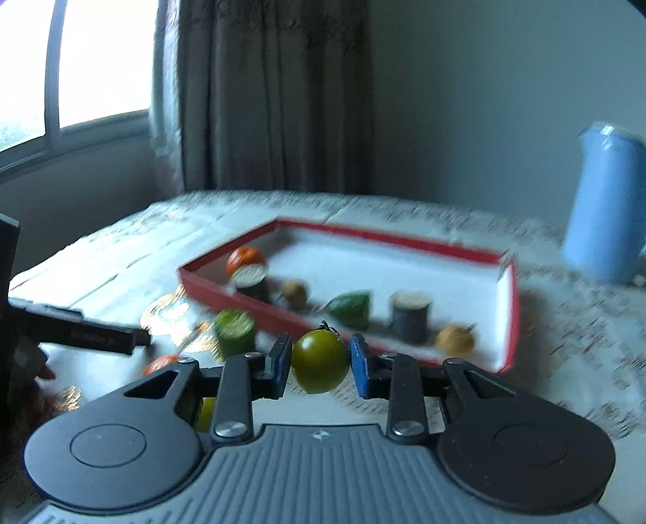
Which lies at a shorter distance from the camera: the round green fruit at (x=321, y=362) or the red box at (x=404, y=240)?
the round green fruit
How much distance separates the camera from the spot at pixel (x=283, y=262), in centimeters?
36.7 centimeters
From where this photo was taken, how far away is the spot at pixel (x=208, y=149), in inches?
31.7 inches
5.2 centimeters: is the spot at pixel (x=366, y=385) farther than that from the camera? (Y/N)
Y
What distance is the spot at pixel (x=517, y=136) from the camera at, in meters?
0.827 meters
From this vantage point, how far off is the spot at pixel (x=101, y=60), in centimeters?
60.8 centimeters
